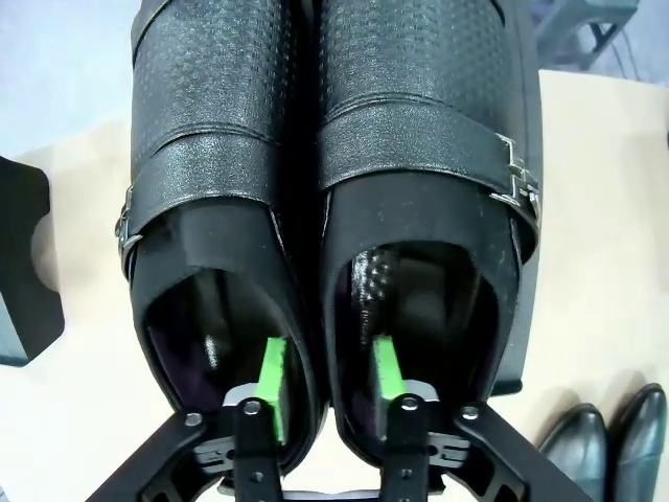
The spot at (x=170, y=165) has a depth from the camera of 102 mm.
The direct distance between the boots at (x=409, y=94) and the spot at (x=239, y=61) works out to 54 mm.
The actual distance between the spot at (x=145, y=182) and the spot at (x=425, y=276) is close to 98 mm.
In the real scene, the spot at (x=413, y=298) and the spot at (x=412, y=69) are separated by 78 mm, point to point.
Between the spot at (x=170, y=165) and the spot at (x=347, y=227), the distance is 55 mm.
From the viewpoint of this photo, the spot at (x=425, y=276) is 131 mm away.
